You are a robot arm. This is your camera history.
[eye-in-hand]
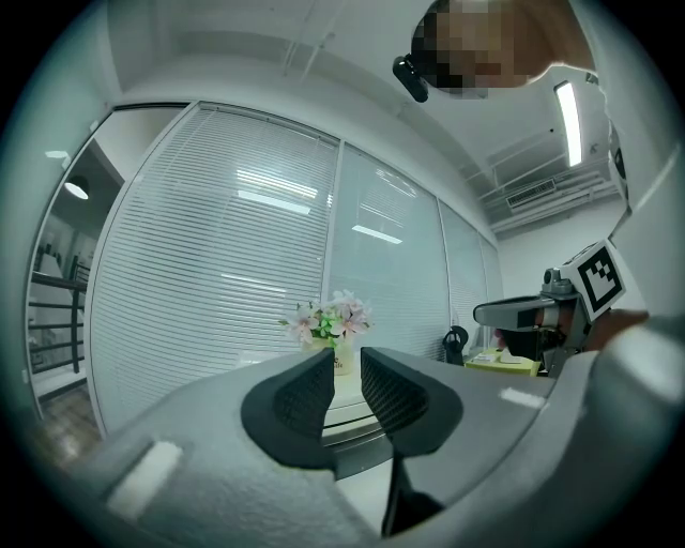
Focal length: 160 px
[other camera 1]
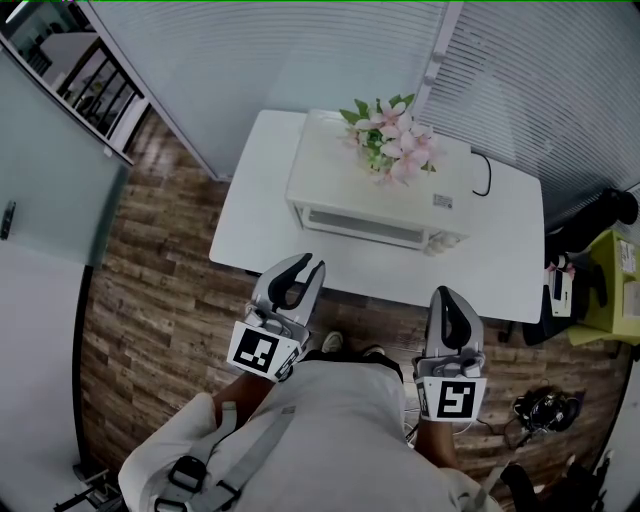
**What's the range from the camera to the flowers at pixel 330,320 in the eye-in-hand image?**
0.289 meters

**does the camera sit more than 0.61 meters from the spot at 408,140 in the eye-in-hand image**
yes

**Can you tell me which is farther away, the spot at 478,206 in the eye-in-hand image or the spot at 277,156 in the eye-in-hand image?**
the spot at 478,206 in the eye-in-hand image

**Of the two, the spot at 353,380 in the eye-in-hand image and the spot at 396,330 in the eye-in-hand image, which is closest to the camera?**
the spot at 353,380 in the eye-in-hand image

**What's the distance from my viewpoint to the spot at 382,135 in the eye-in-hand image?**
1.245 meters

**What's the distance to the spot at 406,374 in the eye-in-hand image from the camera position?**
0.064 meters

